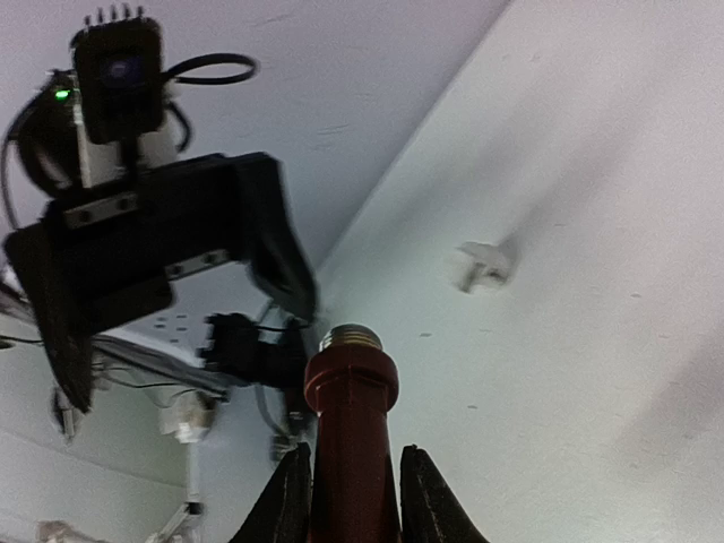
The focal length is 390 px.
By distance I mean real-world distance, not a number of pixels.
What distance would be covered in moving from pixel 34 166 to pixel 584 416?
1.305 ft

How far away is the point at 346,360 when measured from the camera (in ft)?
0.337

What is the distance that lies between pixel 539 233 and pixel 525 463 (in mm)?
200

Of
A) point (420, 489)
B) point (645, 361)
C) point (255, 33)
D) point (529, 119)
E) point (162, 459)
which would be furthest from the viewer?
point (162, 459)

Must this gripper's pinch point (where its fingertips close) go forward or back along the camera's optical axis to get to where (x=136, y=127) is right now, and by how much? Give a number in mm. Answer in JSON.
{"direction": "forward", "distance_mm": 42}

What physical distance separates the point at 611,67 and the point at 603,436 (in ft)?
1.166

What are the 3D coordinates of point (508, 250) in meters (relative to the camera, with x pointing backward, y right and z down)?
(-0.354, 0.148, -0.021)

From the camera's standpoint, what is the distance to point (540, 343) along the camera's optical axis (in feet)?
0.947

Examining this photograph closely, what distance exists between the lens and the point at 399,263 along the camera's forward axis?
494mm

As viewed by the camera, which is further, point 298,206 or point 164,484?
point 164,484

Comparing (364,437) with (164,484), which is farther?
(164,484)

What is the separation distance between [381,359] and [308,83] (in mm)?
532

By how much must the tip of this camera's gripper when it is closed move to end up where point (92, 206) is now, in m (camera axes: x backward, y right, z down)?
(-0.054, -0.121, -0.081)

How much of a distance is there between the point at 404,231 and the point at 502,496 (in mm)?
349

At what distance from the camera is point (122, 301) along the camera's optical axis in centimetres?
16.8

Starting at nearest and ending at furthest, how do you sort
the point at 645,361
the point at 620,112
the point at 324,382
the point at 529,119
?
the point at 324,382 < the point at 645,361 < the point at 620,112 < the point at 529,119

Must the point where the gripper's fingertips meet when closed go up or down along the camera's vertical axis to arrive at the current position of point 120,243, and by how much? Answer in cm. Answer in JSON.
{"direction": "up", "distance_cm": 6.5}

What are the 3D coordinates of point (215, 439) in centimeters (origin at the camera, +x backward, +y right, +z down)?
(-75.5, -29.9, 36.1)

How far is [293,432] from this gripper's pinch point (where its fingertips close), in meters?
0.453

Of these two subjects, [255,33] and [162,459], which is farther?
[162,459]

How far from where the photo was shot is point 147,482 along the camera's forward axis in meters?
1.490

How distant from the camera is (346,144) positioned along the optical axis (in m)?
0.598

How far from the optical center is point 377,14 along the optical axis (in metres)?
0.500

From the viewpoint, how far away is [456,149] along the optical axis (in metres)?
0.486

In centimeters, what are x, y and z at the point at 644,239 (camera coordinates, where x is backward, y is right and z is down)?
(-23.9, 22.1, -2.5)

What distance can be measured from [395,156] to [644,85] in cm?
41.3

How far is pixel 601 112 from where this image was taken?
0.307 meters
